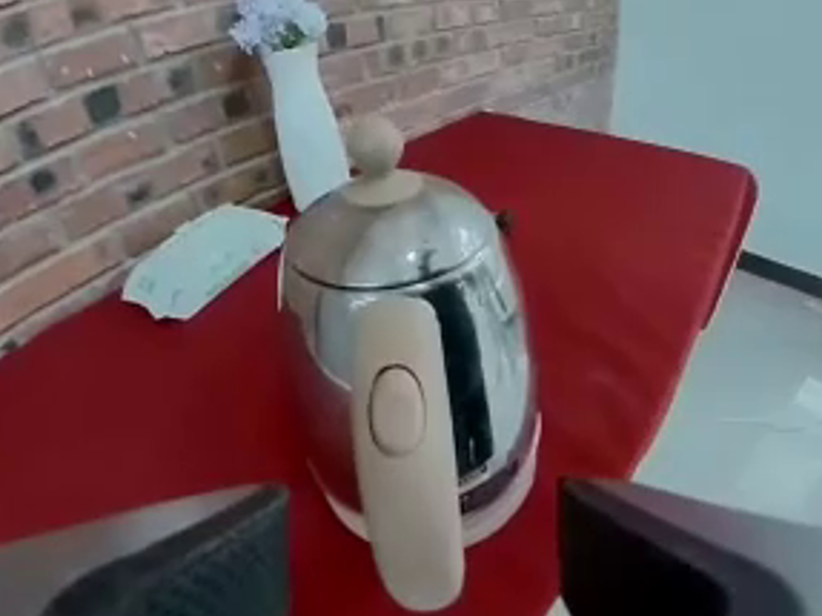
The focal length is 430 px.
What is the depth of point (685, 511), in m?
0.06
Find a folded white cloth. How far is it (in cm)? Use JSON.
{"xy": [204, 256], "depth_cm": 48.7}
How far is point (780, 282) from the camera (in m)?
1.47
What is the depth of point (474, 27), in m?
0.90
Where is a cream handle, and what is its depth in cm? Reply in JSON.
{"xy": [408, 477], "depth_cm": 12.9}
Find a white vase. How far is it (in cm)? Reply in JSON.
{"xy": [302, 110], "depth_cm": 56.5}
